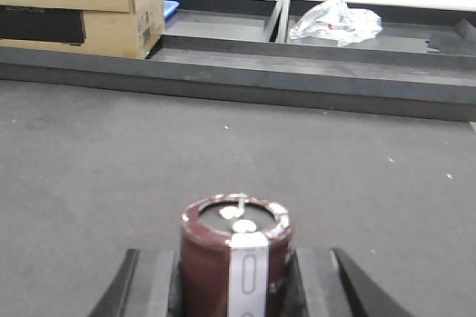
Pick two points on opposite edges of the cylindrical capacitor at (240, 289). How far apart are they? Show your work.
Real size ≈ 2.5 cm
Opposite edges: (184, 287), (284, 291)
Size in pixels = √((284 - 184)² + (291 - 287)²) = 100 px
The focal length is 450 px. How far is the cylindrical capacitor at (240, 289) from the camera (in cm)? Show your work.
Depth = focal length · real size / size in pixels = 450 · 2.5 / 100 = 11.2 cm
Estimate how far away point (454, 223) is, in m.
0.651
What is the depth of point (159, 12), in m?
1.121
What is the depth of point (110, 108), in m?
0.916
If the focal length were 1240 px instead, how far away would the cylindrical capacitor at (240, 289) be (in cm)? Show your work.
Depth = focal length · real size / size in pixels = 1240 · 2.5 / 100 = 31.0 cm
